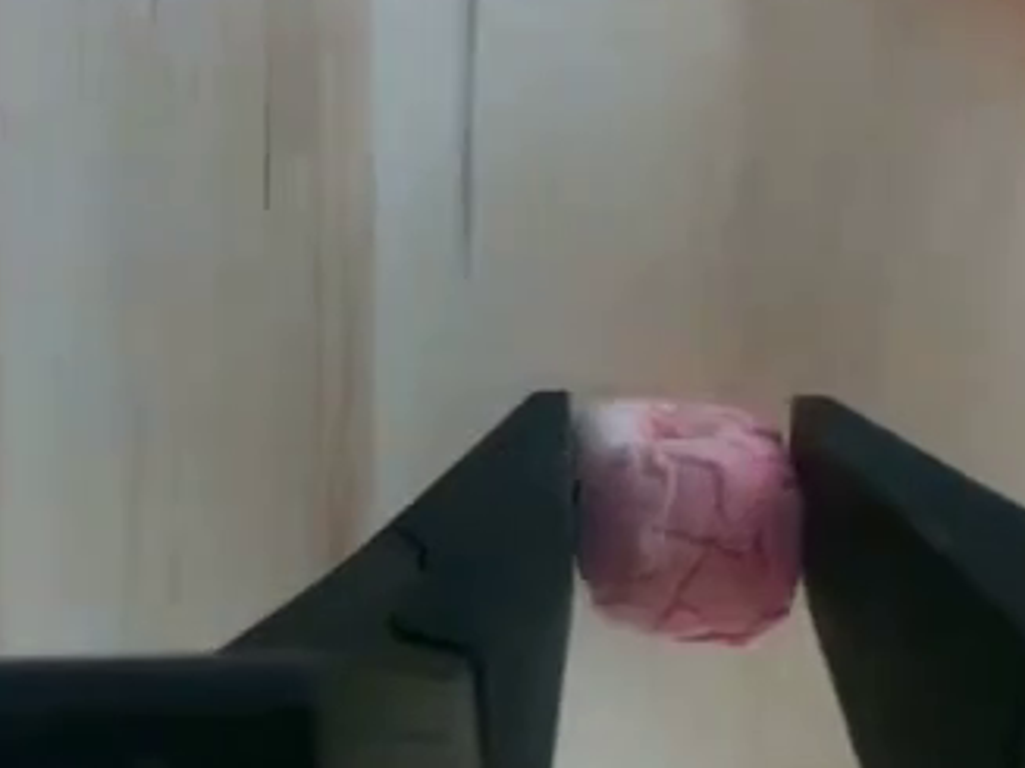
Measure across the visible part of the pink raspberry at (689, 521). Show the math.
Physical span ≈ 2.2 cm
Opposite edges: (689, 405), (689, 641)
Apparent span = 641 - 405 = 236 px
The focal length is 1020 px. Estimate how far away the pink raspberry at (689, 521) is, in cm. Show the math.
Depth = focal length × physical span / apparent span = 1020 × 2.2 / 236 = 9.5 cm
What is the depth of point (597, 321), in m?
0.14
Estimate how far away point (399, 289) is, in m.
0.14
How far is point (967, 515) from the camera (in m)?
0.08
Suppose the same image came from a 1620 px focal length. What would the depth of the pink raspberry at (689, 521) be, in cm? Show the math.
Depth = focal length × physical span / apparent span = 1620 × 2.2 / 236 = 15.1 cm
